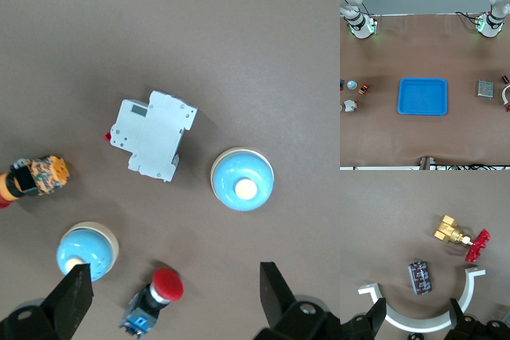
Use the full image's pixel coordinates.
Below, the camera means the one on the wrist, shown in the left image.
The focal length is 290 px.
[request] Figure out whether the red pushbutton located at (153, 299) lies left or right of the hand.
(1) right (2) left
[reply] 2
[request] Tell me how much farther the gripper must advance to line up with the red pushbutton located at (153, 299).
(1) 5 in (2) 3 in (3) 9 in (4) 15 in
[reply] 1
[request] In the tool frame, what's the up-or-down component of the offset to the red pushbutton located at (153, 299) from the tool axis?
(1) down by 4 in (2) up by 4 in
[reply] 1
